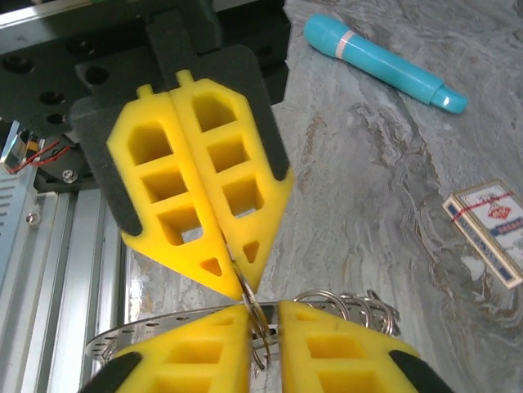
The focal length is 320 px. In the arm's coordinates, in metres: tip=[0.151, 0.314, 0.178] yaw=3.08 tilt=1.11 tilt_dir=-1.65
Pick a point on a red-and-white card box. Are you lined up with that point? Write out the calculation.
Red-and-white card box: pixel (488, 226)
Spot straight below the gripper: (258, 391)
Offset right in the image ≈ 0.202 m
Offset up in the image ≈ 0.119 m
Image right, in the arm's axes = (cos(yaw), sin(yaw)) = (cos(3.08), sin(3.08)) = (-0.998, 0.062)
Image up, in the arm's axes = (-sin(yaw), cos(yaw)) = (-0.062, -0.998)
Move = offset right · image right + offset up · image up = 0.202 · (-0.998, 0.062) + 0.119 · (-0.062, -0.998) = (-0.209, -0.106) m
Goal = tip + move = (0.151, 0.314) + (-0.209, -0.106) = (-0.058, 0.208) m
Distance to move = √((-0.209)² + (-0.106)²) = 0.234 m
Lined up (within 0.02 m)? 0.234 ≥ 0.02, so no
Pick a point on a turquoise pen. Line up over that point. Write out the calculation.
Turquoise pen: pixel (382, 62)
Spot straight below the gripper: (258, 391)
Offset right in the image ≈ 0.158 m
Offset up in the image ≈ 0.349 m
Image right, in the arm's axes = (cos(yaw), sin(yaw)) = (cos(3.08), sin(3.08)) = (-0.998, 0.062)
Image up, in the arm's axes = (-sin(yaw), cos(yaw)) = (-0.062, -0.998)
Move = offset right · image right + offset up · image up = 0.158 · (-0.998, 0.062) + 0.349 · (-0.062, -0.998) = (-0.179, -0.339) m
Goal = tip + move = (0.151, 0.314) + (-0.179, -0.339) = (-0.028, -0.025) m
Distance to move = √((-0.179)² + (-0.339)²) = 0.383 m
Lined up to begin with (within 0.02 m)? 0.383 ≥ 0.02, so no
